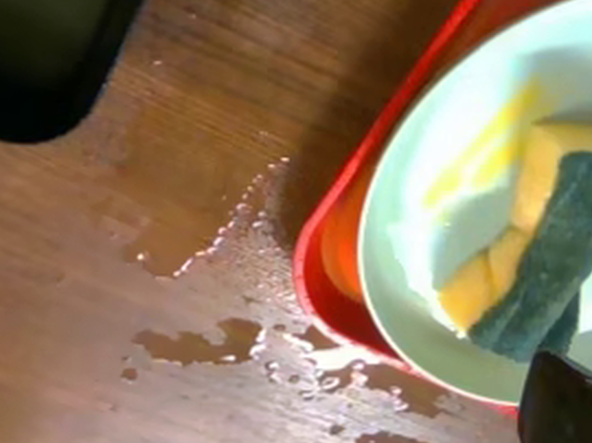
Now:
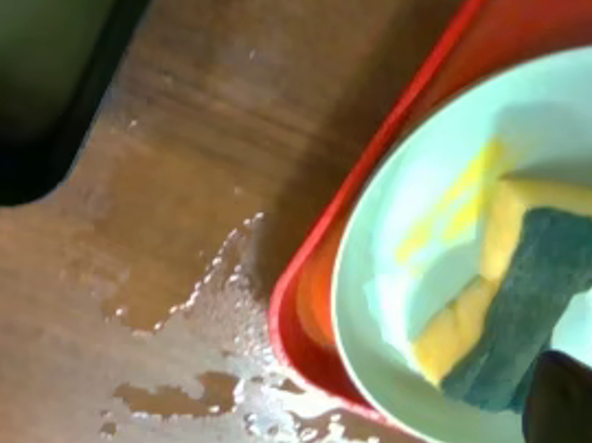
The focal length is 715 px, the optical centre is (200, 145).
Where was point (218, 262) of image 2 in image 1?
[242, 207]
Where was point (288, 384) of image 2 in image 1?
[311, 332]
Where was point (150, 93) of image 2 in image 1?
[174, 31]
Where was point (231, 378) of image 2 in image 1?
[253, 325]
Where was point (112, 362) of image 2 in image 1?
[134, 308]
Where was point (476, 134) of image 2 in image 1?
[512, 77]
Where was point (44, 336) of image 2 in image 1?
[66, 280]
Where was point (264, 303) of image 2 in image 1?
[288, 250]
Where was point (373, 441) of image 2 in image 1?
[396, 391]
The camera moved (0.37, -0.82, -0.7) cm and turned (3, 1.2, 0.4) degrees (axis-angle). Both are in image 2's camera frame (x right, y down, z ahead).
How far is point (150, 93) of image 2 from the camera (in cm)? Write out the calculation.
Same point in image 1: (174, 31)
Lens distortion: small
With the camera's turn undone = (174, 31) rotated by (-3, -1.2, -0.4) degrees = (159, 69)
Shift in y = 69 − 93 = -24 px
Pixels from centre = 69 − 145 = -76 px
Depth = (focal length × move down − pixels from centre × move ahead) / shift = (715 × (-0.82) − (-76) × (-0.7)) / (-24) = (-586.3 − 53.2) / (-24) = -639.5 / (-24) = 26.6 cm
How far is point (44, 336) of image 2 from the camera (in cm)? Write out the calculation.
Same point in image 1: (66, 280)
Lens distortion: small
With the camera's turn undone = (66, 280) rotated by (-3, -1.2, -0.4) degrees = (50, 321)
Shift in y = 321 − 336 = -15 px
Pixels from centre = 321 − 145 = 176 px
Depth = (focal length × move down − pixels from centre × move ahead) / shift = (715 × (-0.82) − 176 × (-0.7)) / (-15) = (-586.3 − (-123.2)) / (-15) = -463.1 / (-15) = 30.9 cm
